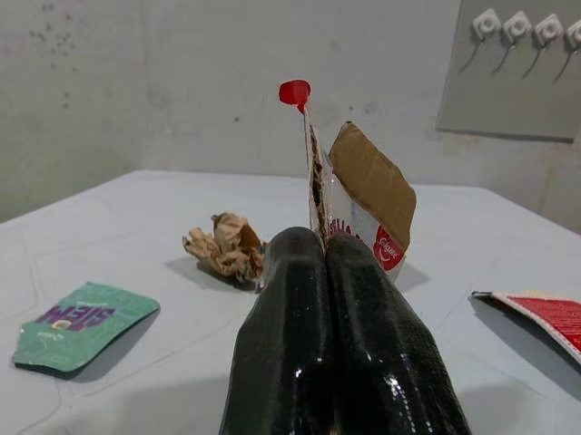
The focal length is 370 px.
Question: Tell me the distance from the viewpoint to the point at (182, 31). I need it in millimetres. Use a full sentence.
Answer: The distance from the camera to the point at (182, 31) is 799mm.

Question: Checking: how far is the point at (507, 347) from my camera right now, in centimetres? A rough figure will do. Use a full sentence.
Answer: Measured from the camera, the point at (507, 347) is 26cm away.

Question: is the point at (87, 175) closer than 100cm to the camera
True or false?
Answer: True

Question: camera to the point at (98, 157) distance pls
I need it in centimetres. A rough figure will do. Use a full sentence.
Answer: The distance from the camera to the point at (98, 157) is 84cm.

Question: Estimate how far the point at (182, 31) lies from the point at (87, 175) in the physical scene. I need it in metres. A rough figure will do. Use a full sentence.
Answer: Taking depth into account, the point at (87, 175) and the point at (182, 31) are 0.39m apart.

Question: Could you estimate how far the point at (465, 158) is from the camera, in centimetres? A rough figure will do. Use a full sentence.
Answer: The distance between the lens and the point at (465, 158) is 83cm.

